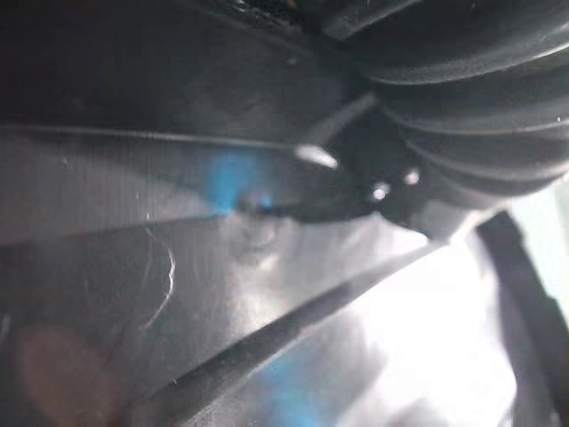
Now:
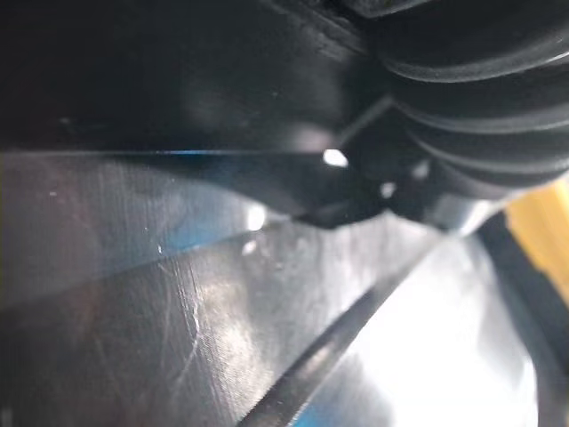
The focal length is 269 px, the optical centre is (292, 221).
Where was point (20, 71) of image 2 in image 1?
on the gripper
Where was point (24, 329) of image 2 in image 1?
on the gripper
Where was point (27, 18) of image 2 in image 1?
on the gripper
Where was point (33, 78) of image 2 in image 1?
on the gripper
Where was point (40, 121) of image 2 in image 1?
on the gripper
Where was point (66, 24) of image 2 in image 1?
on the gripper
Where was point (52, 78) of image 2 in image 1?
on the gripper
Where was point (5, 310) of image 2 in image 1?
on the gripper
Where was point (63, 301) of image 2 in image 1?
on the gripper
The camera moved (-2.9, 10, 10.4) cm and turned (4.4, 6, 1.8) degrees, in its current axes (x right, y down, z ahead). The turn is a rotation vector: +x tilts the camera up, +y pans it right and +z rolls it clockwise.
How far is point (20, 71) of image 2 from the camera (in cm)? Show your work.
Same point in image 1: it moves with the camera, so can't triangulate
Depth ≈ 4.2 cm
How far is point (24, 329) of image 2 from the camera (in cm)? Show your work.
Same point in image 1: it moves with the camera, so can't triangulate
Depth ≈ 4.5 cm
